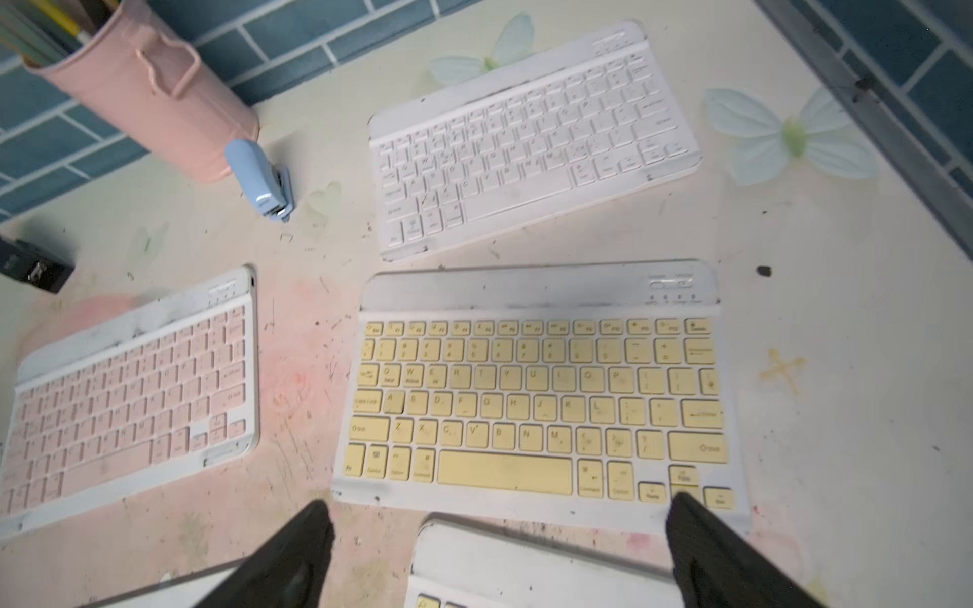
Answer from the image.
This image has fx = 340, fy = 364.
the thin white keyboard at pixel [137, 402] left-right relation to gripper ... left
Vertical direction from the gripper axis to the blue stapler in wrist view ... up
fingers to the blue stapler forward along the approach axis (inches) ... 9.6
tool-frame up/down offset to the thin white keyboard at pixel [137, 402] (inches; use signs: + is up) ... -4.0
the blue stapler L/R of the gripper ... left
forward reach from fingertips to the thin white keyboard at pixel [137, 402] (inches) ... 6.3
